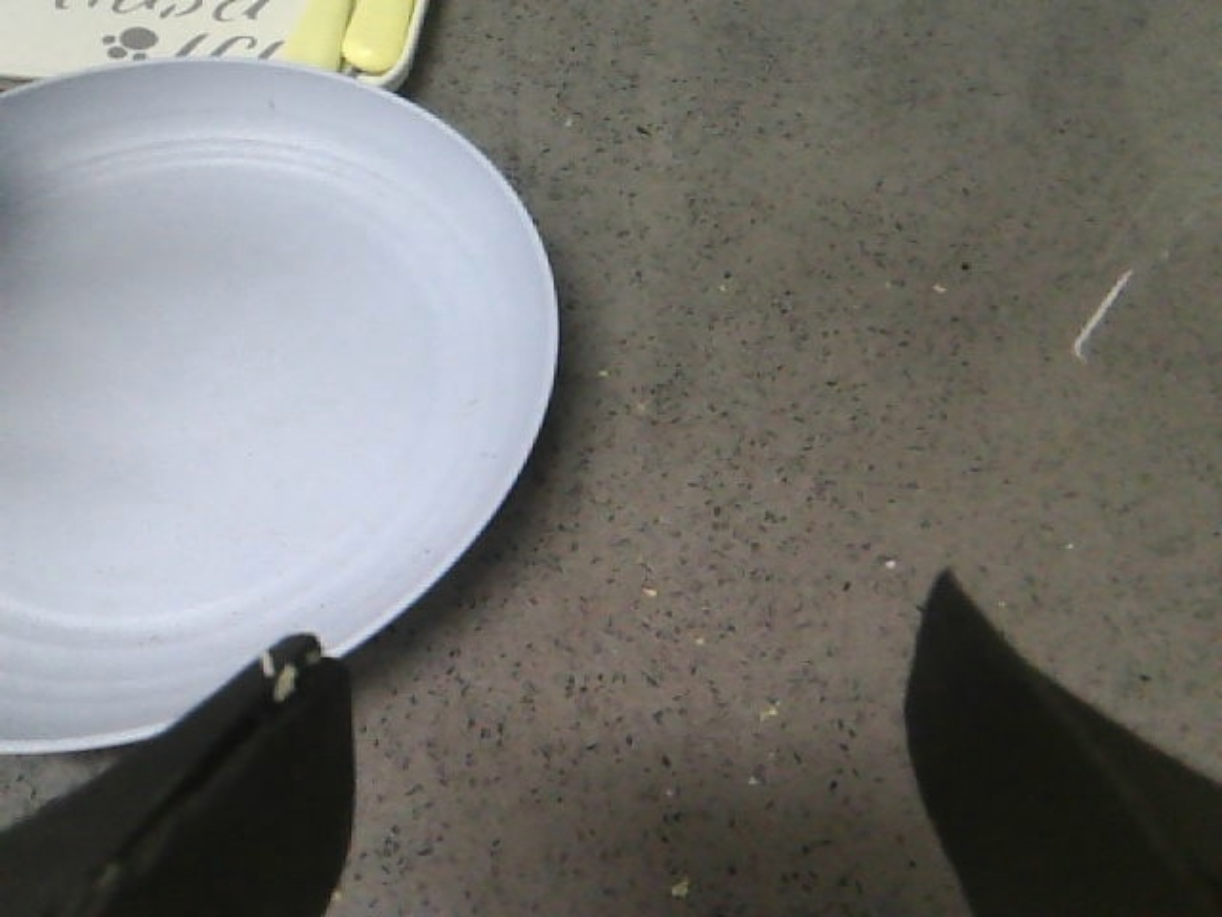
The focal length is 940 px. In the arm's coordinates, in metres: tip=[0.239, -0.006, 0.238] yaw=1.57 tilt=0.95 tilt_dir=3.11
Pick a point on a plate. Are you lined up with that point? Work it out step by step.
Plate: at (277, 295)
Going straight down, the gripper lands at: (613, 871)
Gap right in the picture ≈ -0.104 m
Gap up in the picture ≈ 0.168 m
Picture right, in the arm's axes = (cos(yaw), sin(yaw)) = (cos(1.57), sin(1.57)) = (0.001, 1.000)
Picture up, in the arm's axes = (-sin(yaw), cos(yaw)) = (-1.000, 0.001)
Move = gap right * picture right + gap up * picture up = -0.104 * (0.001, 1.000) + 0.168 * (-1.000, 0.001) = (-0.168, -0.104) m
Goal = tip + move = (0.239, -0.006) + (-0.168, -0.104) = (0.071, -0.110) m
Length of the move = sqrt((-0.168)^2 + (-0.104)^2) = 0.198 m
Lined up (within 0.02 m)? 0.198 >= 0.02, so no
